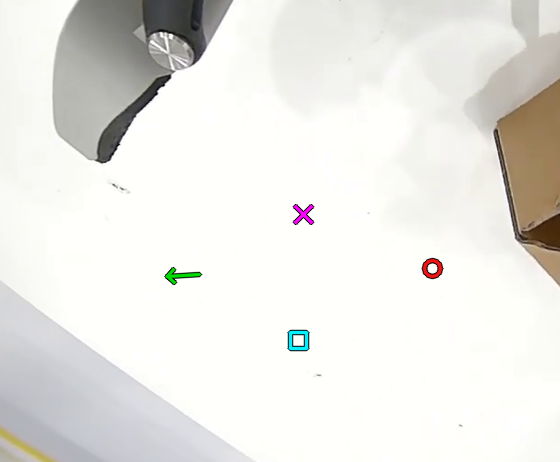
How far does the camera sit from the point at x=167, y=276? Around 30.0 cm
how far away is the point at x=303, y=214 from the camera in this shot Around 24.0 cm
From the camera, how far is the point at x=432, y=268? Around 23.8 cm
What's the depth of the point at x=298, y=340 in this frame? Around 30.5 cm
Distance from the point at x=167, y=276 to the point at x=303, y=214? Around 10.9 cm
